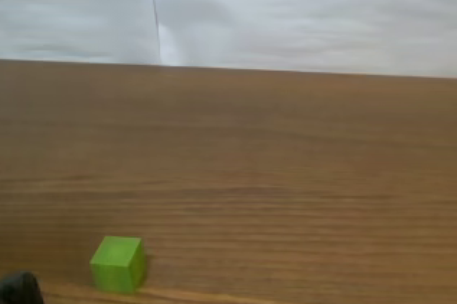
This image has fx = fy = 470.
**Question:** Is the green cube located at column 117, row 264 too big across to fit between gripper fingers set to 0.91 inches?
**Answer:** Yep

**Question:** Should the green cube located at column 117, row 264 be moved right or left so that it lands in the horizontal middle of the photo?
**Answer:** Right

